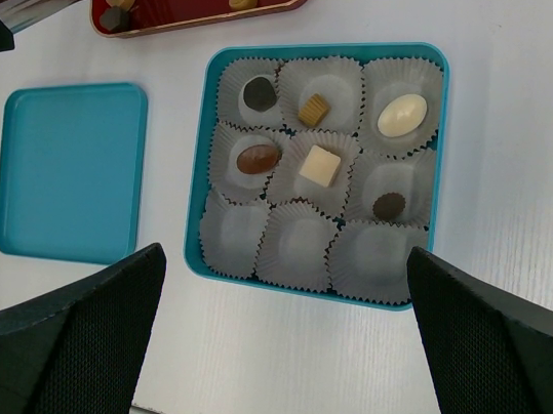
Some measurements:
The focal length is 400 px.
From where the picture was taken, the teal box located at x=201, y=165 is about 13.1 inches away.
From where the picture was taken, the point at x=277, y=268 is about 13.0 inches away.
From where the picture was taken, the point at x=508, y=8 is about 11.8 inches away.
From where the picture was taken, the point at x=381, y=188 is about 12.5 inches away.
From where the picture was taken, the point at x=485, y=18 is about 12.0 inches away.
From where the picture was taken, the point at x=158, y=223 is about 15.5 inches away.
